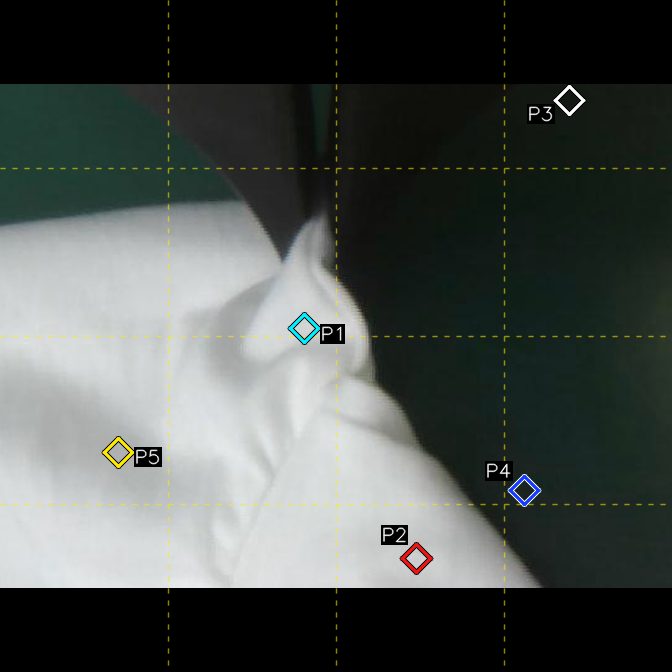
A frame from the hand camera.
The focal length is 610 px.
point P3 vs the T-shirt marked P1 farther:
Point P3.
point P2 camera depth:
8.9 cm.
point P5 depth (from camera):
11.3 cm.
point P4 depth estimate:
11.4 cm.
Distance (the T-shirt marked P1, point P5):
4.3 cm.
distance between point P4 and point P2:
3.5 cm.
